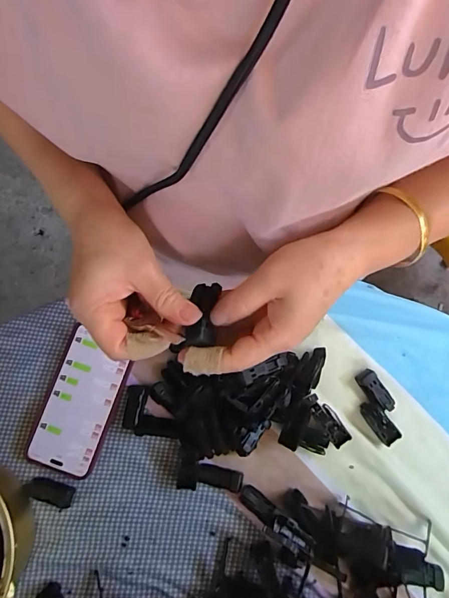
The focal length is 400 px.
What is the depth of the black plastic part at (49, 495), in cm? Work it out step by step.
Edge pixels: (22, 484), (71, 503)
Physical size ≈ 5.6 cm
Apparent size = √((71 - 22)² + (503 - 484)²) = 53 px
Depth = focal length × physical size / apparent size = 400 × 5.6 / 53 = 42.3 cm
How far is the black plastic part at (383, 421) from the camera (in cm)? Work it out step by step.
Edge pixels: (363, 402), (394, 442)
Physical size ≈ 5.5 cm
Apparent size = √((394 - 363)² + (442 - 402)²) = 51 px
Depth = focal length × physical size / apparent size = 400 × 5.5 / 51 = 43.1 cm
